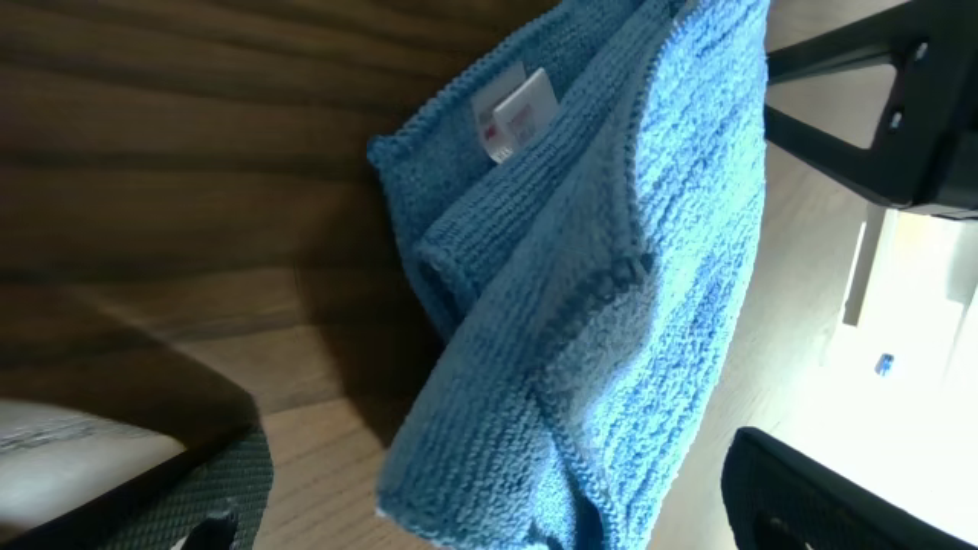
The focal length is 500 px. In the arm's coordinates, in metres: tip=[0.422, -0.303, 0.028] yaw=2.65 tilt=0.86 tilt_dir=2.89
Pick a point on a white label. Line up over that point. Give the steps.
White label: at (524, 113)
Spot straight below the gripper: (488, 451)
Gap right in the picture ≈ 0.034 m
Gap up in the picture ≈ 0.063 m
Picture right, in the arm's axes = (cos(yaw), sin(yaw)) = (cos(2.65), sin(2.65)) = (-0.882, 0.472)
Picture up, in the arm's axes = (-sin(yaw), cos(yaw)) = (-0.472, -0.882)
Move = gap right × picture right + gap up × picture up = 0.034 × (-0.882, 0.472) + 0.063 × (-0.472, -0.882) = (-0.060, -0.040) m
New position = tip + move = (0.422, -0.303) + (-0.060, -0.040) = (0.362, -0.343) m
Distance to move = √((-0.060)² + (-0.040)²) = 0.072 m
Lined up already (within 0.02 m)? 0.072 ≥ 0.02, so no
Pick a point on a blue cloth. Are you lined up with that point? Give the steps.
Blue cloth: at (578, 246)
Spot straight below the gripper: (488, 451)
Gap right in the picture ≈ 0.017 m
Gap up in the picture ≈ 0.038 m
Picture right, in the arm's axes = (cos(yaw), sin(yaw)) = (cos(2.65), sin(2.65)) = (-0.882, 0.472)
Picture up, in the arm's axes = (-sin(yaw), cos(yaw)) = (-0.472, -0.882)
Move = gap right × picture right + gap up × picture up = 0.017 × (-0.882, 0.472) + 0.038 × (-0.472, -0.882) = (-0.033, -0.025) m
New position = tip + move = (0.422, -0.303) + (-0.033, -0.025) = (0.389, -0.328) m
Distance to move = √((-0.033)² + (-0.025)²) = 0.041 m
Lined up (within 0.02 m)? 0.041 ≥ 0.02, so no
